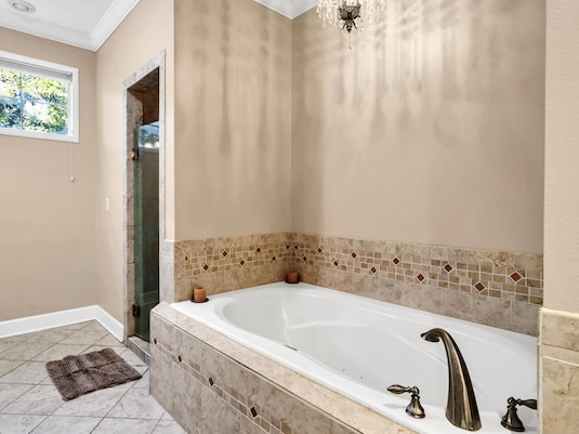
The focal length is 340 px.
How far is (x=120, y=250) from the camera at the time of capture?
284 centimetres

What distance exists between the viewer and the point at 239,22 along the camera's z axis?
2.36m

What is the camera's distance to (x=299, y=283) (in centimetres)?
267

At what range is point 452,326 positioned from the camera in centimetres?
176

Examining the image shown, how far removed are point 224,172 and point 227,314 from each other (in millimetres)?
943

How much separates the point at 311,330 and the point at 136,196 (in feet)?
5.73

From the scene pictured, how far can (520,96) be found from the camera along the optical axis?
1.62 metres

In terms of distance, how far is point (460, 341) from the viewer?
5.51ft

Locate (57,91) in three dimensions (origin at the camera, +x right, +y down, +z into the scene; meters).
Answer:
(-2.27, -1.23, 3.19)

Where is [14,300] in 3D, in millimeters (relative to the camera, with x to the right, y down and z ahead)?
(-2464, 743, 2967)

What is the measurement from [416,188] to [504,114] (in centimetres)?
56

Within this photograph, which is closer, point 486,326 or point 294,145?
point 486,326

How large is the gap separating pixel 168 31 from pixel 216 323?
1817 millimetres

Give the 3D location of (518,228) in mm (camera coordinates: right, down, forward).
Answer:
(1089, 54, 1649)

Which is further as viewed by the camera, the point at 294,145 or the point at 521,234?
the point at 294,145

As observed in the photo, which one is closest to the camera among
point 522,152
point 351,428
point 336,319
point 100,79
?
point 351,428

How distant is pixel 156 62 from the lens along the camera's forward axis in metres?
2.21

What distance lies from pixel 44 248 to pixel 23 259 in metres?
0.18

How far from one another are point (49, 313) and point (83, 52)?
256cm

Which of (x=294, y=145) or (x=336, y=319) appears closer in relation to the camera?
(x=336, y=319)

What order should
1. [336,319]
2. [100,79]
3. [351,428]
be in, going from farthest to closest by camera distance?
1. [100,79]
2. [336,319]
3. [351,428]

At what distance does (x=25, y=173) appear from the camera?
296 centimetres

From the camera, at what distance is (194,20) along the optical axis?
6.96 feet
